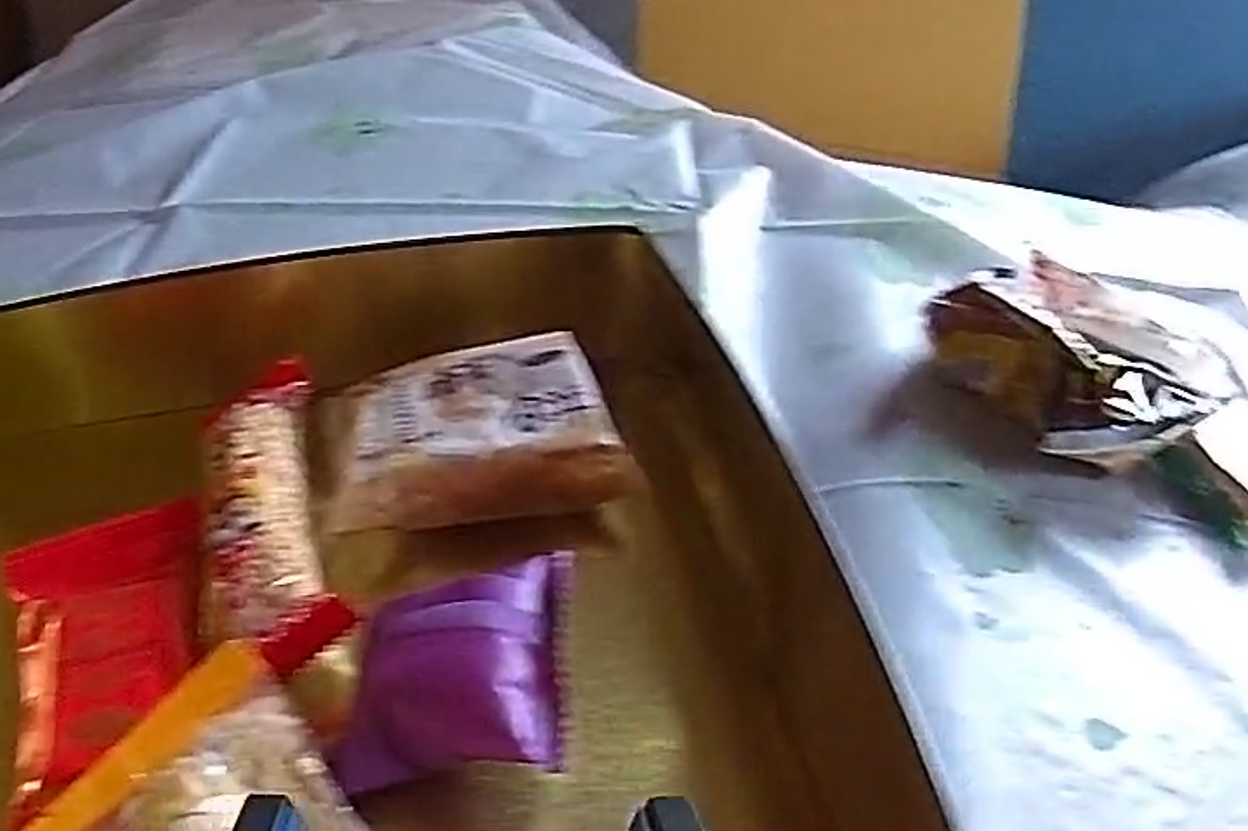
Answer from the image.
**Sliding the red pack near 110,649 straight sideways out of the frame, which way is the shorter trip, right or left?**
left

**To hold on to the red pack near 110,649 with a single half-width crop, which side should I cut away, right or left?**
right

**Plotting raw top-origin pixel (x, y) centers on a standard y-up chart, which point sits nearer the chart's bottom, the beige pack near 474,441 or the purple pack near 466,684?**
the beige pack

